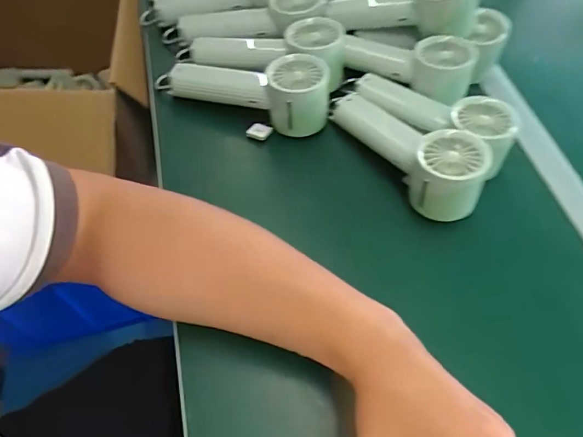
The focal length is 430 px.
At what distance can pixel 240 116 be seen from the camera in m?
0.468

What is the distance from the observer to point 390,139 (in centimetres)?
42.3

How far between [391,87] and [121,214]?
1.072 ft

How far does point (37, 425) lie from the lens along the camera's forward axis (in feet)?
1.555

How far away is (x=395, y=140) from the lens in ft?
1.385

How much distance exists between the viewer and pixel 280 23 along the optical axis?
0.481m

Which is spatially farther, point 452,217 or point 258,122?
point 258,122

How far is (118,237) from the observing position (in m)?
0.307

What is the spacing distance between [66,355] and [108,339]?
4.7 cm

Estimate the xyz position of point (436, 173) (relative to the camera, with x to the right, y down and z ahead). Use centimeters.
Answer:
(12.6, -3.9, 37.3)

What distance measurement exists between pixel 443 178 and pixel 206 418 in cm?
28.1

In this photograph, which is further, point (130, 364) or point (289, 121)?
point (130, 364)

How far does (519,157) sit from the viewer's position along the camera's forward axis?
1.461ft

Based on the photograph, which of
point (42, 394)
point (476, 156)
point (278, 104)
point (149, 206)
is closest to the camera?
point (149, 206)

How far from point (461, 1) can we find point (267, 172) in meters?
0.271

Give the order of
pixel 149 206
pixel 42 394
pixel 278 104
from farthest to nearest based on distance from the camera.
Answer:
1. pixel 42 394
2. pixel 278 104
3. pixel 149 206

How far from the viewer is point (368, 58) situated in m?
0.488

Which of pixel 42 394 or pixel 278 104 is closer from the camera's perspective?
pixel 278 104

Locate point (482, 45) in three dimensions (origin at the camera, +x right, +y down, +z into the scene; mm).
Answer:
(213, -194, 477)

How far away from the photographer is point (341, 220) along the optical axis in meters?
0.551

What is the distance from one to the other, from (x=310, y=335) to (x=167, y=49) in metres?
0.420

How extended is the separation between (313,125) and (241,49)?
12.9 centimetres

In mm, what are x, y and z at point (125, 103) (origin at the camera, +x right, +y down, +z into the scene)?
(-204, -142, 527)
